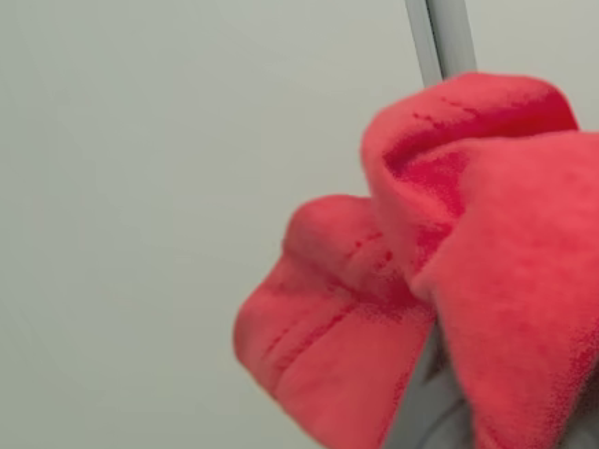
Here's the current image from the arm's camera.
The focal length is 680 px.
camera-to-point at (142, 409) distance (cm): 64.9
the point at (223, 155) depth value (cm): 64.5
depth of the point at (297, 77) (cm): 66.2
